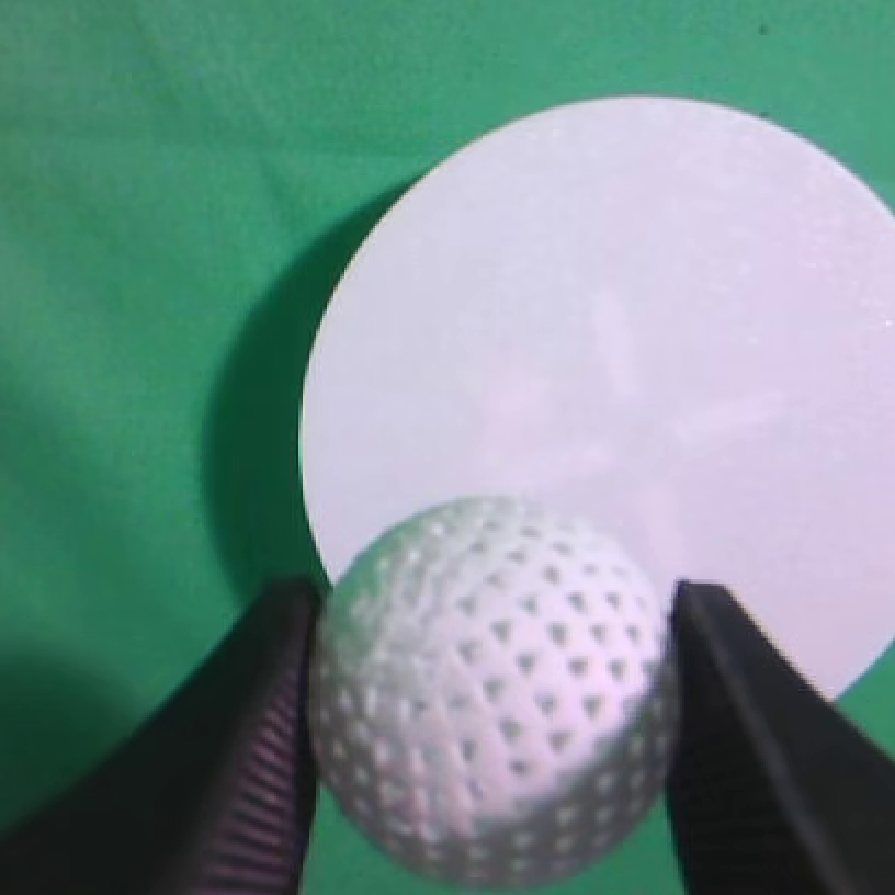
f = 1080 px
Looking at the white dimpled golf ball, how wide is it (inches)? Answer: About 1.4 in.
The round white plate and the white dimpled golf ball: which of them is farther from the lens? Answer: The round white plate.
